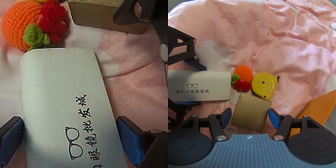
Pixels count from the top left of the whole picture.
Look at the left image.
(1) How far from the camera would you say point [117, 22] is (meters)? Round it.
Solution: 0.14 m or so.
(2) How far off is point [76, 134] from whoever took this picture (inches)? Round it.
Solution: I'd estimate 5 in.
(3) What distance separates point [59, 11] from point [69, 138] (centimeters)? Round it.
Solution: Close to 10 cm.
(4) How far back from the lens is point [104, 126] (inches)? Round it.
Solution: Looks like 6 in.
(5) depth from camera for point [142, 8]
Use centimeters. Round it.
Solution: About 10 cm.
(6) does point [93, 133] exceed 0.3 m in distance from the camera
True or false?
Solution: False
